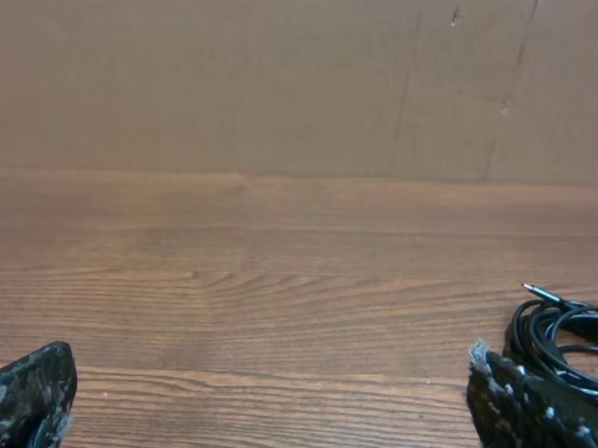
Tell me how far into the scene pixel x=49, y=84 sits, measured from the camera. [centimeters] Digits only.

56

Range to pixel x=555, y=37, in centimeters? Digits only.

54

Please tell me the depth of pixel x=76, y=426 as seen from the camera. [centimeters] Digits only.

25

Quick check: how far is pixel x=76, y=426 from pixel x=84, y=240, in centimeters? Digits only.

24

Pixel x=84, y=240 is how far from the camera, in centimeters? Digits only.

44

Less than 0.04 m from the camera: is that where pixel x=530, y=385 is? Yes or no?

No.

